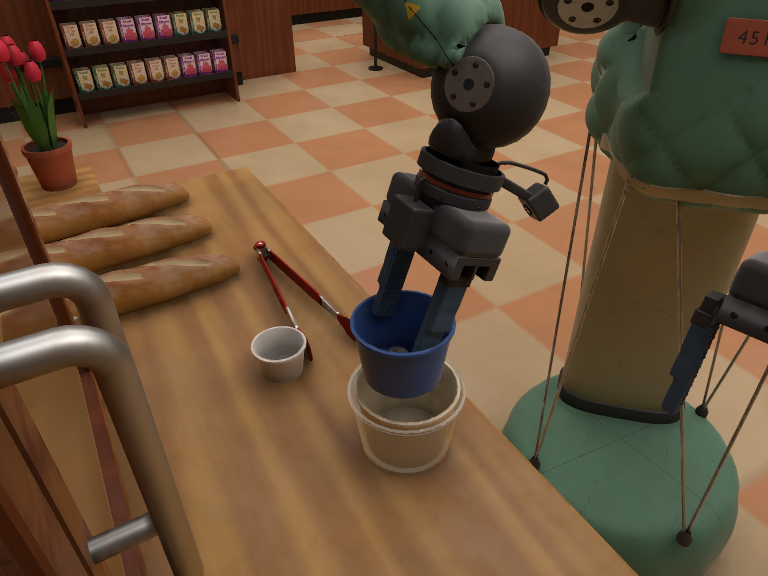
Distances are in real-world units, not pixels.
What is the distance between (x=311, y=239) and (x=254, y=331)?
0.239 meters

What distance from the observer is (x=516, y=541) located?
0.525 m

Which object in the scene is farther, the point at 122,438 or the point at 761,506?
the point at 761,506

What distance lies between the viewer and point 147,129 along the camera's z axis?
142.76 inches

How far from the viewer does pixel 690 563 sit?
1196 millimetres

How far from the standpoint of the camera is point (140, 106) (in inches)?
156.83

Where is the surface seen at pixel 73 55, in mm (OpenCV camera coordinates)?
(-1798, -1346, 3420)

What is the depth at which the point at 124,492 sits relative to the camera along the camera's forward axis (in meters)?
0.539

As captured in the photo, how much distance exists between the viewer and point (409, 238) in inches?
17.99

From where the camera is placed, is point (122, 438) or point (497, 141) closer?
point (122, 438)

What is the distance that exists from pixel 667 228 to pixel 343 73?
12.808ft

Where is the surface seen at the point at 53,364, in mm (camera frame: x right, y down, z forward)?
(-92, 21, 164)

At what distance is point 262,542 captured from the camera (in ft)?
1.728

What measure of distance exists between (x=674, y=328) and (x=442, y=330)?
933 millimetres

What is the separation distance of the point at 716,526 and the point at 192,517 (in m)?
1.106

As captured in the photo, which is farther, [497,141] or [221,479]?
[221,479]

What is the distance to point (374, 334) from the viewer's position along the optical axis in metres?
0.569

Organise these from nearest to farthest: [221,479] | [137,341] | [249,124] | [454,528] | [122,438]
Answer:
[122,438] → [454,528] → [221,479] → [137,341] → [249,124]

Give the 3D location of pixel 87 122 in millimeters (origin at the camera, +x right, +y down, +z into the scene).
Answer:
(-1876, -1047, 3736)

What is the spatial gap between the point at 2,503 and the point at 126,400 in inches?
1.61

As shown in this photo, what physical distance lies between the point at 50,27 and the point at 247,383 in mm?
3844

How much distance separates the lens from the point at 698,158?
2.631ft

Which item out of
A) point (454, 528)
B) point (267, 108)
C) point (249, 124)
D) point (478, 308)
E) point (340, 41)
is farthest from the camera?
point (340, 41)
